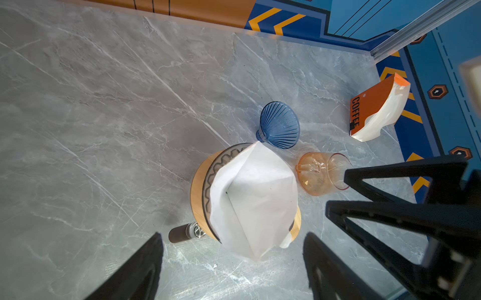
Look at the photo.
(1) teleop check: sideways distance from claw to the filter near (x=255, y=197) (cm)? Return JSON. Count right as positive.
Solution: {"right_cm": 3}
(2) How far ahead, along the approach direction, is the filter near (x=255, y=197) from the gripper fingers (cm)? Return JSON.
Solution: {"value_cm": 11}
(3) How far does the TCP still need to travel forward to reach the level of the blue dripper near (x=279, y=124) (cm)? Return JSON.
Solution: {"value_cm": 31}
